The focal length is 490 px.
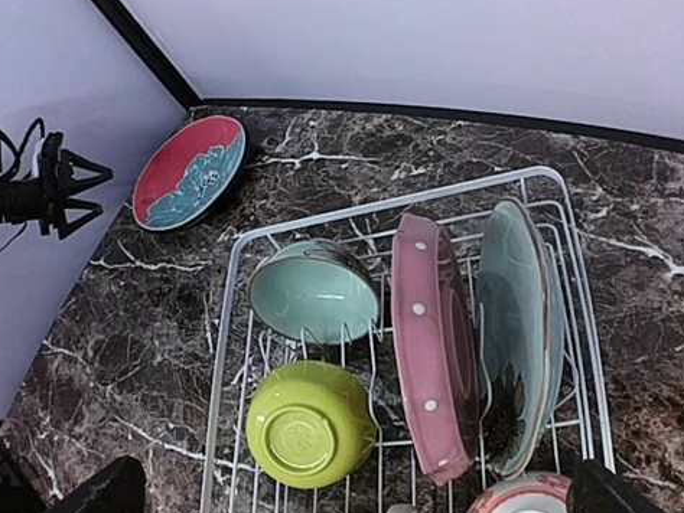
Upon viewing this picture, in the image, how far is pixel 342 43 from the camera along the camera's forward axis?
0.62m

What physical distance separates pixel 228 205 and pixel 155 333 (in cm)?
20.7

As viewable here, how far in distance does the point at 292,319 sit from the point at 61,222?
0.39 metres

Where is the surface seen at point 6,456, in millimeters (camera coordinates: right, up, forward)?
(-543, -325, 629)

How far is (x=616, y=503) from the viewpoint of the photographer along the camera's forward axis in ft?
0.24

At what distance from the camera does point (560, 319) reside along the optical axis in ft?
0.87

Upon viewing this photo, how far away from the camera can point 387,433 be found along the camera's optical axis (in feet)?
1.44

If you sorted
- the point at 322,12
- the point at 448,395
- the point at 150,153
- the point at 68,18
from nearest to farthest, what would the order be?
1. the point at 448,395
2. the point at 322,12
3. the point at 68,18
4. the point at 150,153

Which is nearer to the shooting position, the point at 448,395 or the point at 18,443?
the point at 448,395

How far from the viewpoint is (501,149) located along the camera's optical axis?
1.787 ft

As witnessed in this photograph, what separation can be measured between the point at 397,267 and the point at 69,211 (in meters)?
0.65

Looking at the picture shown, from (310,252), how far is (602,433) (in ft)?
0.95

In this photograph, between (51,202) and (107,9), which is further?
(107,9)

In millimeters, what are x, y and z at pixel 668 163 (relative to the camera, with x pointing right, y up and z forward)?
(350, 98, 444)

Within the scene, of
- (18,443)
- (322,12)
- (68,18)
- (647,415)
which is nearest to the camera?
(647,415)

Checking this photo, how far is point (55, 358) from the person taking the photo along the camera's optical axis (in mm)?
692

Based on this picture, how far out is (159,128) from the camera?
896mm

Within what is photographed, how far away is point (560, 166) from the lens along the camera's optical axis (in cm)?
50.0

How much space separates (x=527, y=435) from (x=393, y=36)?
476 mm

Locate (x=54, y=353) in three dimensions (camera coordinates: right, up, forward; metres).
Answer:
(-0.467, -0.159, 0.700)

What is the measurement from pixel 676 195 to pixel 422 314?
0.35m

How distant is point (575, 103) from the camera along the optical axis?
513mm
